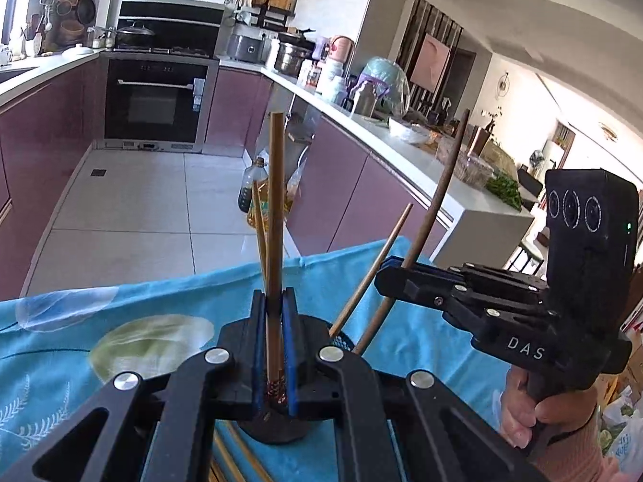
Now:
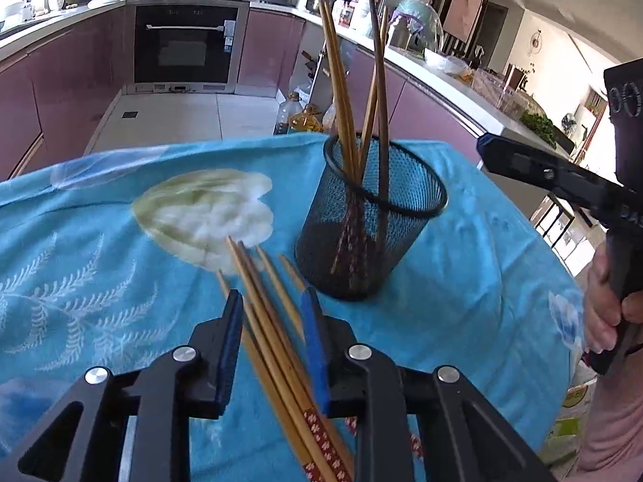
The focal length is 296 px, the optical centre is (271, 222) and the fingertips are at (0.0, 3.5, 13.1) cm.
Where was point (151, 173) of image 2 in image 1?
[105, 319]
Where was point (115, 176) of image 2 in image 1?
[73, 322]
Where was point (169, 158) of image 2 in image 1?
[120, 304]
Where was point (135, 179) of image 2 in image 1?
[92, 324]
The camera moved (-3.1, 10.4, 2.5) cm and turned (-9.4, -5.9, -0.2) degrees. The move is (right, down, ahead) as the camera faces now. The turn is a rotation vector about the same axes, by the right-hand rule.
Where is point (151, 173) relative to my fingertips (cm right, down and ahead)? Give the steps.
In image 1: (105, 319)
Lens distortion: too large to triangulate
Depth by eye ≈ 26.7 cm
Right of the camera ≈ -11.6 cm
Down from the camera ≈ -4.7 cm
From the fingertips = (right, down, depth) − fingertips = (-11.6, -4.7, 26.7) − (0.0, 3.5, 13.1) = (-11.6, -8.2, 13.6) cm
Between the fingers? no
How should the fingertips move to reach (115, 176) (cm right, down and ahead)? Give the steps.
In image 1: (73, 322)
Lens distortion: too large to triangulate
Depth by eye ≈ 25.2 cm
Right of the camera ≈ -14.9 cm
Down from the camera ≈ -4.4 cm
From the fingertips = (right, down, depth) − fingertips = (-14.9, -4.4, 25.2) − (0.0, 3.5, 13.1) = (-14.9, -7.9, 12.1) cm
Between the fingers? no
